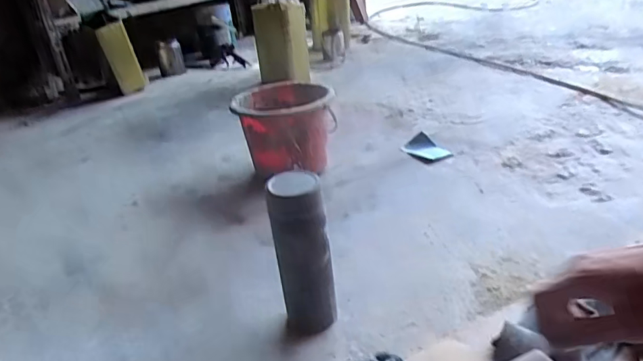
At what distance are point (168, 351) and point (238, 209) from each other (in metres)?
0.37

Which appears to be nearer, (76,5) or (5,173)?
(5,173)

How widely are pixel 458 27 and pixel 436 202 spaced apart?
150.9 centimetres

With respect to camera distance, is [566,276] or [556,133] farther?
[556,133]

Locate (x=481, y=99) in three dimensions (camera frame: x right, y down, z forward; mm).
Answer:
(431, -220, 1358)

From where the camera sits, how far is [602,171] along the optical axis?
98.4 cm

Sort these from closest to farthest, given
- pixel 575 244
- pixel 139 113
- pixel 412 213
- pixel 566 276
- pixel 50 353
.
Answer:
pixel 566 276
pixel 50 353
pixel 575 244
pixel 412 213
pixel 139 113

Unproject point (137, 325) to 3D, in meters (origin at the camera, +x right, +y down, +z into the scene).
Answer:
(-0.254, 0.200, 0.695)

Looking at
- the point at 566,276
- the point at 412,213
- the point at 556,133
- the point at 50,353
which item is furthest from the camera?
the point at 556,133

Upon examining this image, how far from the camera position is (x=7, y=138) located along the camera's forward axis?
1476 mm

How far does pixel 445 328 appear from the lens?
25.22 inches

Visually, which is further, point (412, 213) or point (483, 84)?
point (483, 84)

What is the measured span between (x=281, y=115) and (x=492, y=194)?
0.42 metres

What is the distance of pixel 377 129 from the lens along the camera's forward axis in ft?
4.20

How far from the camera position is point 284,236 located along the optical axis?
0.59 metres

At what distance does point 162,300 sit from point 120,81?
3.739 ft

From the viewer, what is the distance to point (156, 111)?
1.56m

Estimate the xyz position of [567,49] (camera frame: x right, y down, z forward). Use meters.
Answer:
(0.870, -0.463, 1.783)

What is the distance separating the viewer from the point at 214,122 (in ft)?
4.76

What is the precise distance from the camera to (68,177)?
1.19 m

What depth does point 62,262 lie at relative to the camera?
84.8 cm

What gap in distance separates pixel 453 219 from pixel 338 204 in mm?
218

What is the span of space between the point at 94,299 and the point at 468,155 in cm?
76.7
